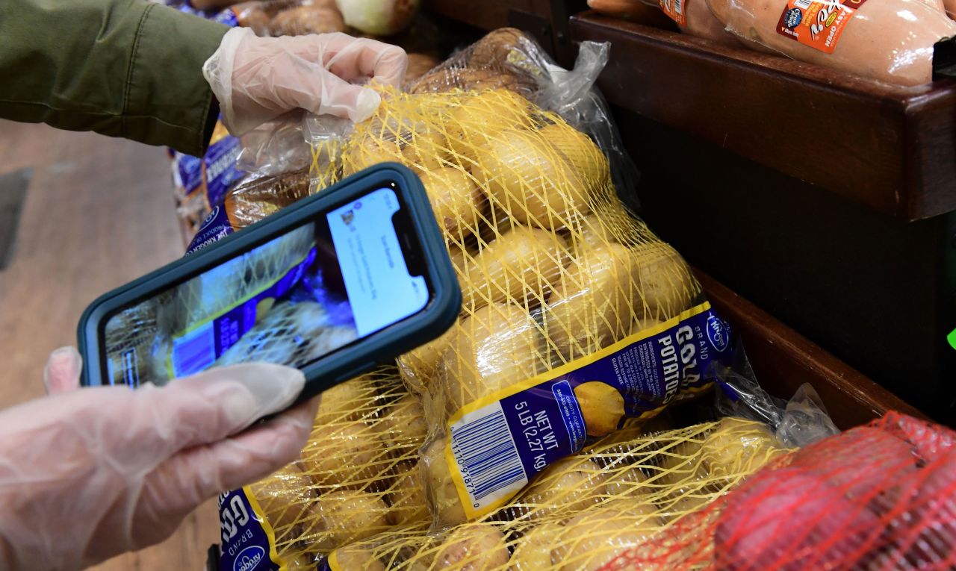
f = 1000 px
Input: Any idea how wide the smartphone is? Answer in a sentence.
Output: The physical width of the smartphone comes out to 8.2 cm.
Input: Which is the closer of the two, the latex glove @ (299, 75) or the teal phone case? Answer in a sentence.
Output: Depth-wise, of the latex glove @ (299, 75) and the teal phone case, the nearer is the teal phone case.
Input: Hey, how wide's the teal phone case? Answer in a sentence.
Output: The teal phone case is approximately 8.2 cm in width.
